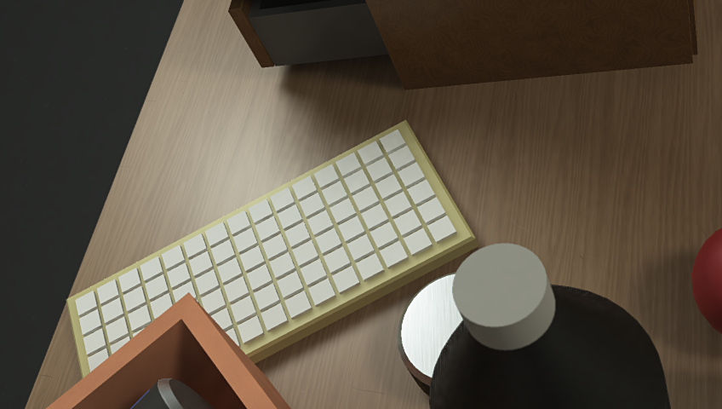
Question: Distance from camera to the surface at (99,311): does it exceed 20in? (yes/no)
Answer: Yes.

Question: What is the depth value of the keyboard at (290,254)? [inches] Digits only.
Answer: 28.6

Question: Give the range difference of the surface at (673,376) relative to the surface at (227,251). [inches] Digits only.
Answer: -5.8

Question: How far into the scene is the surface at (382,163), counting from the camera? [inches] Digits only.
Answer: 29.3

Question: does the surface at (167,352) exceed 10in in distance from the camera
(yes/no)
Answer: Yes.

